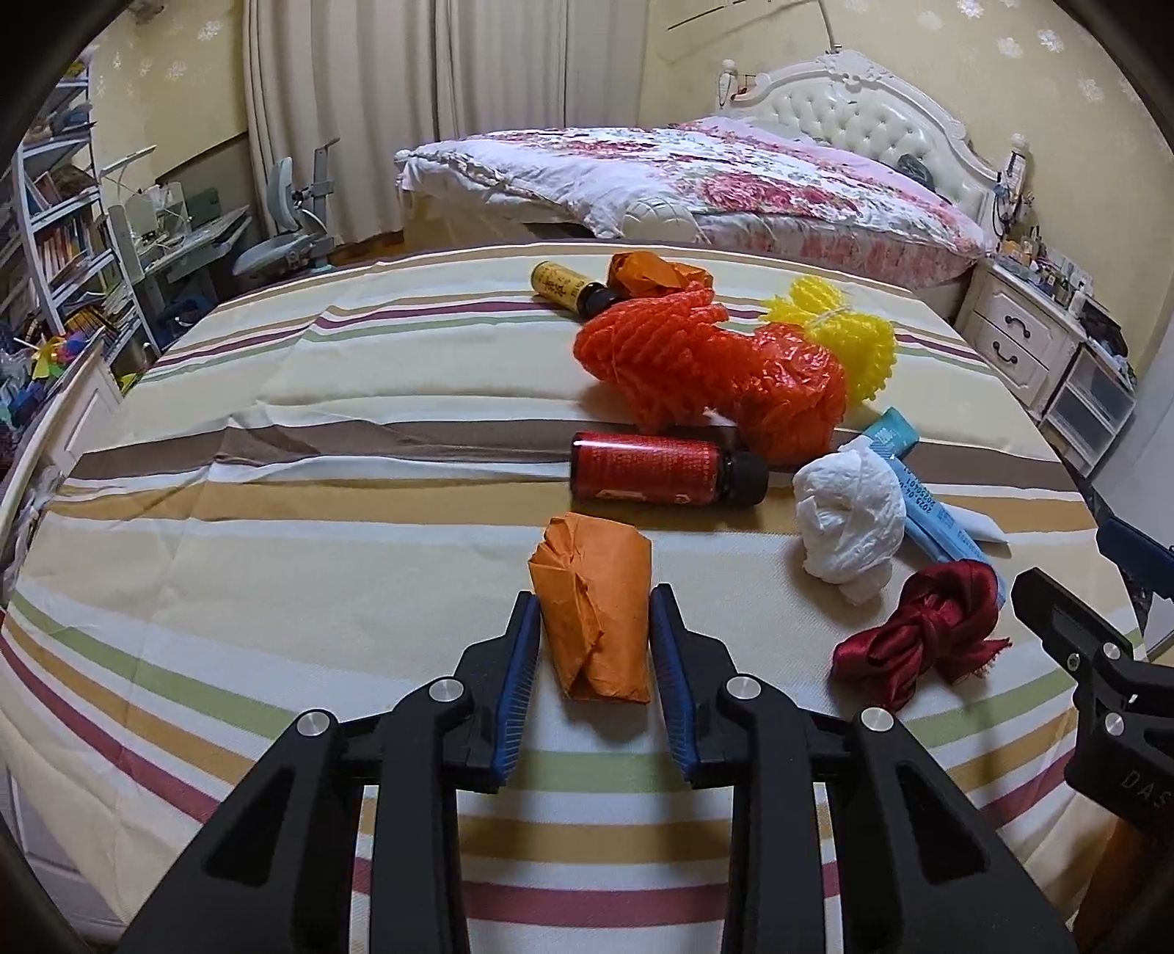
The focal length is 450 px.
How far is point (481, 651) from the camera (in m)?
0.092
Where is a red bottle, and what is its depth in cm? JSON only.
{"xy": [660, 478], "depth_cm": 15.2}
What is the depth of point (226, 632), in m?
0.120
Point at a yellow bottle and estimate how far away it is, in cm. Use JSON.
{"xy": [565, 287], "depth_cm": 25.3}
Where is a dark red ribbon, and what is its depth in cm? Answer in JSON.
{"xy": [924, 632], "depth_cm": 10.4}
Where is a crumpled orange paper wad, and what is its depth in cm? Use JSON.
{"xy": [594, 595], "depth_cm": 11.4}
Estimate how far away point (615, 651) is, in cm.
10.7
